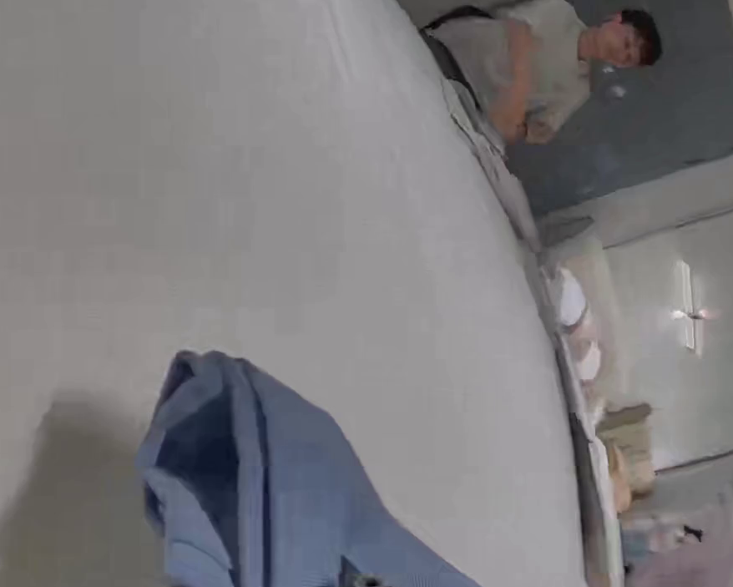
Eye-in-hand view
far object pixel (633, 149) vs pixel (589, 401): pixel (589, 401)
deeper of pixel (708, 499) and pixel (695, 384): pixel (708, 499)
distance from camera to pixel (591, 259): 3.1 meters
